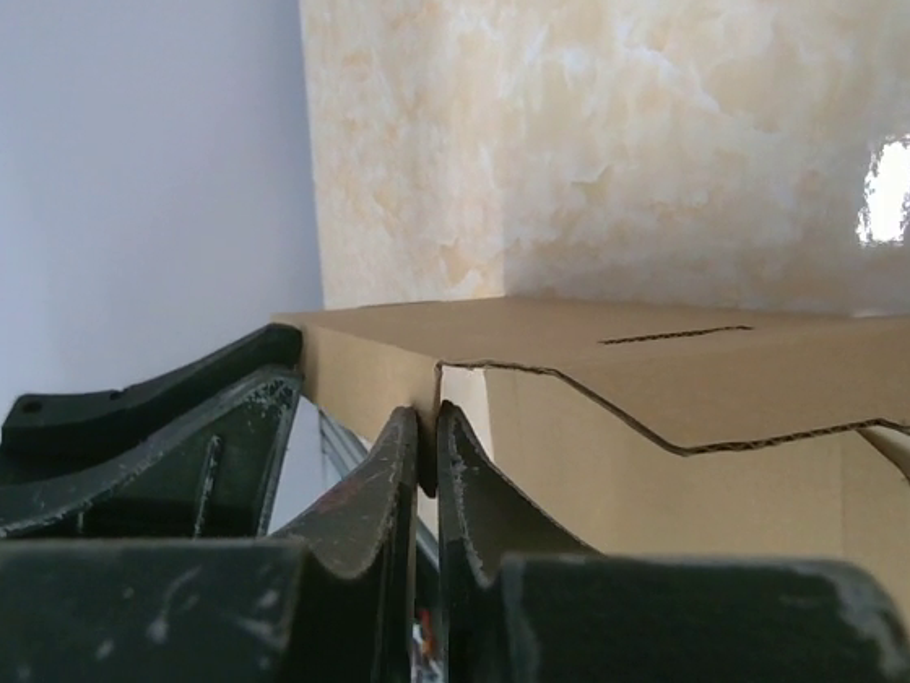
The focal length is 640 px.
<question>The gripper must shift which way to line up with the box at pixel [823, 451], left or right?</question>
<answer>Right</answer>
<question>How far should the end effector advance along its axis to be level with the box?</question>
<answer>0.017 m</answer>
